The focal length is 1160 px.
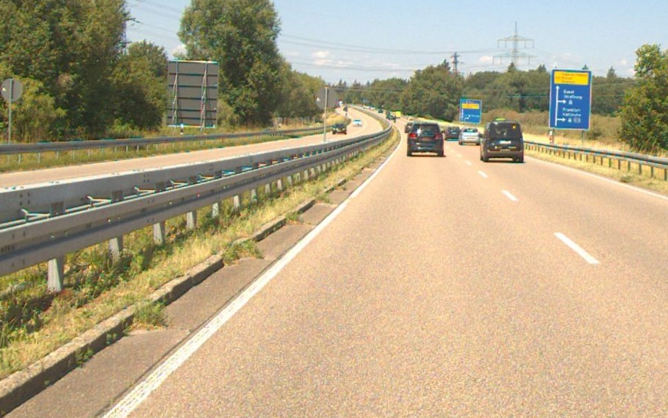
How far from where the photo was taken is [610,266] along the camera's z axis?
13.1 metres

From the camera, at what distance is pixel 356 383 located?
715 cm

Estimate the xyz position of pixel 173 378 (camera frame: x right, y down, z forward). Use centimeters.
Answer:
(-98, 99, 743)

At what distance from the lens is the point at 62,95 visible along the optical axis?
52.6 meters

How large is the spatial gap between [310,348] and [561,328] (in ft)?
6.56

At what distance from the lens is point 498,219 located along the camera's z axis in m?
19.9

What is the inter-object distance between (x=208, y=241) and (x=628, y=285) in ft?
16.1

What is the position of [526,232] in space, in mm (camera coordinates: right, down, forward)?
(2933, 339, 17575)

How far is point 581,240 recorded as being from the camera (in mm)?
16369

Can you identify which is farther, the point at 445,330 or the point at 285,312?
the point at 285,312

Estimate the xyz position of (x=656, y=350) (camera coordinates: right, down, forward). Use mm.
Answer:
(2257, 954, 8077)

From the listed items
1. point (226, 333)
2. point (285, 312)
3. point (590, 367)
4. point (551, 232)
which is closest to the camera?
point (590, 367)

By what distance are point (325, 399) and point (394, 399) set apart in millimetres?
398

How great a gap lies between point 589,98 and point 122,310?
63745mm

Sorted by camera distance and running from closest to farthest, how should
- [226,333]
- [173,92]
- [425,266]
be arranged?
1. [226,333]
2. [425,266]
3. [173,92]

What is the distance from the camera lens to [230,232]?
14.9 metres

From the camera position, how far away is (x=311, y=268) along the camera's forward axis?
1300 cm

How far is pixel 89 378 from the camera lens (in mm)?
7375

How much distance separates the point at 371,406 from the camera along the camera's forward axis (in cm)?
656

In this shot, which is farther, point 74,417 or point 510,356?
point 510,356

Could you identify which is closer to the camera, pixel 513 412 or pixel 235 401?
pixel 513 412

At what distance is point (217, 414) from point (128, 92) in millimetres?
66150

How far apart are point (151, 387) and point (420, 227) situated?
11407 mm
